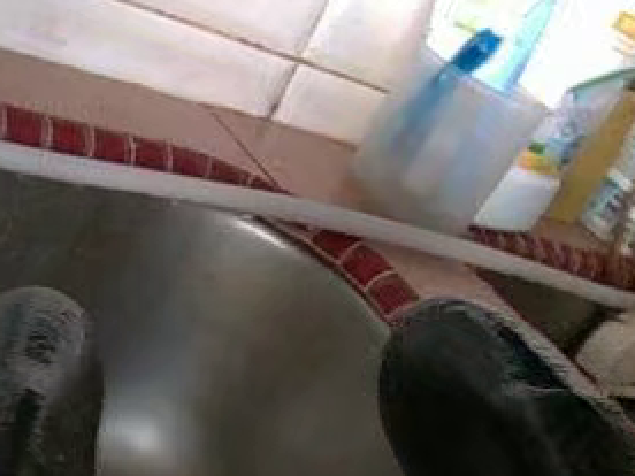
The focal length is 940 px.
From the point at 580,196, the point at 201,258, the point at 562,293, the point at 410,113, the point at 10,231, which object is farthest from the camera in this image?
the point at 580,196

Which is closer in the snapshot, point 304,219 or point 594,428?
point 594,428

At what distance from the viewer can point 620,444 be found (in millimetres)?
74

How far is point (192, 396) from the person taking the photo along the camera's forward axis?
41.8 centimetres

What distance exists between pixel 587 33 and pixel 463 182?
109 mm

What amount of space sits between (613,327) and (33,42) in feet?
1.360

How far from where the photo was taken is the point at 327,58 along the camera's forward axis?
19.69 inches

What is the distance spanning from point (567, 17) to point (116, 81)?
8.87 inches

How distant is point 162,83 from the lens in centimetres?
45.3

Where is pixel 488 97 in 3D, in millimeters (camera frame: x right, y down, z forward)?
(73, -61, 424)

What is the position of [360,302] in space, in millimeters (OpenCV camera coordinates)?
(16, 27, 391)

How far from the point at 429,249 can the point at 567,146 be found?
5.12 inches

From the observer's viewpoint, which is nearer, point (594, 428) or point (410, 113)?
point (594, 428)

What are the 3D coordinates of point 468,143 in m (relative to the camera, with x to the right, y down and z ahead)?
(0.066, -0.041, 0.431)

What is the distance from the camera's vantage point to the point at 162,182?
36.2 cm

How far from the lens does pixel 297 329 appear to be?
400 mm

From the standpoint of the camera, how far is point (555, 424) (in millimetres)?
76

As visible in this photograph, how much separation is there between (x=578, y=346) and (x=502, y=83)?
26.2cm

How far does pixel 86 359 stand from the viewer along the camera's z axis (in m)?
0.086

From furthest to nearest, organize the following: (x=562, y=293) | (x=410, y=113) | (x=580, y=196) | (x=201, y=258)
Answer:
(x=580, y=196) → (x=562, y=293) → (x=410, y=113) → (x=201, y=258)

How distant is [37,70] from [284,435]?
19.2 cm

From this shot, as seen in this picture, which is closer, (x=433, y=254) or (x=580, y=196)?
(x=433, y=254)

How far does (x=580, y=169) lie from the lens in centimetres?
61.7
